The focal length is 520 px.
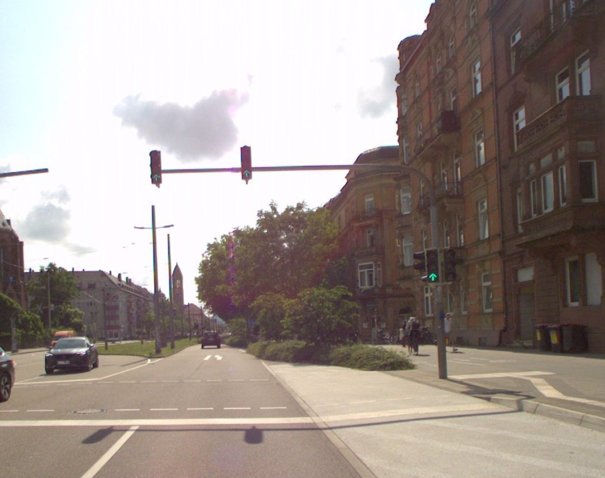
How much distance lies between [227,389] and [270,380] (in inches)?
109

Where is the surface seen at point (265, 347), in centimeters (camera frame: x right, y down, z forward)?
(-215, 600, 2854)

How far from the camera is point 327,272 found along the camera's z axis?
5400 centimetres

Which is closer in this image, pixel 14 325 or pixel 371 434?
pixel 371 434

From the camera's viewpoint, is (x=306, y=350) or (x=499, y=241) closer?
(x=306, y=350)

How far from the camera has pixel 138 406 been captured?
9.71m

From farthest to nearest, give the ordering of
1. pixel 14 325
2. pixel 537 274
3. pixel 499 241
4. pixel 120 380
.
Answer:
pixel 14 325
pixel 499 241
pixel 537 274
pixel 120 380

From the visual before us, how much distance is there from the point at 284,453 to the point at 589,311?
57.6ft

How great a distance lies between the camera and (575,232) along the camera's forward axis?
19.4 m

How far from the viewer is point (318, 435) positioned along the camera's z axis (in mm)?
7066

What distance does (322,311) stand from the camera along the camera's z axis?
891 inches

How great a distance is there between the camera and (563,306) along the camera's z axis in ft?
71.3

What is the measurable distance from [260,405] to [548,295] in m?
16.6

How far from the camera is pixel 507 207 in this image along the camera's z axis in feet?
87.2

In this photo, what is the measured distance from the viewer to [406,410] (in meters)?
8.66

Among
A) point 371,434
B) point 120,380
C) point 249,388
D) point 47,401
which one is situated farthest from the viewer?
point 120,380

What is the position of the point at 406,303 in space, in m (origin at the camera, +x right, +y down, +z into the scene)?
(9.57, 6.35, 51.67)

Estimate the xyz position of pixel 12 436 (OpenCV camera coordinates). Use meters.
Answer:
(-4.27, 2.83, 6.82)

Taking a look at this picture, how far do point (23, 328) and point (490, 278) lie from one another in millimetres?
64345

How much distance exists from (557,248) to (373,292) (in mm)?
29688

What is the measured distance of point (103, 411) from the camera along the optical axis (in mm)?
9117

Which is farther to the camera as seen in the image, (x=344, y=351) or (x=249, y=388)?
(x=344, y=351)

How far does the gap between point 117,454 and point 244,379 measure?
9.60 metres
